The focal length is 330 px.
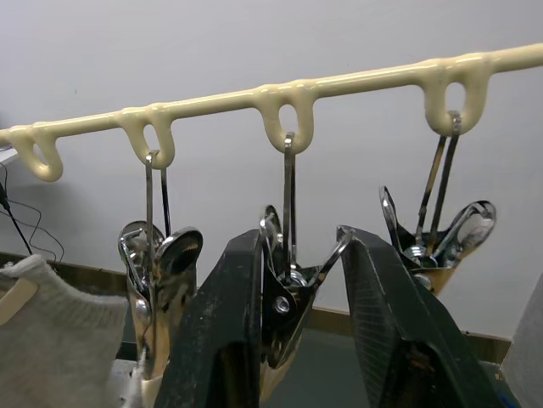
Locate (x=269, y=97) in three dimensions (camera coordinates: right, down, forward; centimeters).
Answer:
(-0.1, -4.0, 12.7)

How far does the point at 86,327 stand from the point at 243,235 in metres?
0.145

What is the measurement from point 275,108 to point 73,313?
0.153 meters

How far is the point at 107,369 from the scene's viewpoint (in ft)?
0.646

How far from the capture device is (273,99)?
127 millimetres

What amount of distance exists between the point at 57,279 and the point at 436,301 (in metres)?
0.180

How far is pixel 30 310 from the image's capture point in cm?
16.4

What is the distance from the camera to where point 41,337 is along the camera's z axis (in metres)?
0.170

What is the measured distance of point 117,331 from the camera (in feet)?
0.648

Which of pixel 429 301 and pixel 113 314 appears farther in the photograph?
pixel 113 314

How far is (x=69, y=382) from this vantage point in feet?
0.602

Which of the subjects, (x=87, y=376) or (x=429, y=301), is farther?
(x=87, y=376)

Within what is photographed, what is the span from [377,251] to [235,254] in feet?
0.115

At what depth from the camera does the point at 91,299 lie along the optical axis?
18.5 cm

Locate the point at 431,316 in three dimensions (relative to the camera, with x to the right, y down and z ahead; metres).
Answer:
(0.031, 0.022, 0.064)

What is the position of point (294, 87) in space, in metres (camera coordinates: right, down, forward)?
(0.009, -0.043, 0.124)

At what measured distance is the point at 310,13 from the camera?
0.668 meters

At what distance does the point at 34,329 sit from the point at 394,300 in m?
0.183

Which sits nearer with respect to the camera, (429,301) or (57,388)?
(429,301)

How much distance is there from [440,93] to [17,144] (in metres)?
0.193

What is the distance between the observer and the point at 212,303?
6.7cm
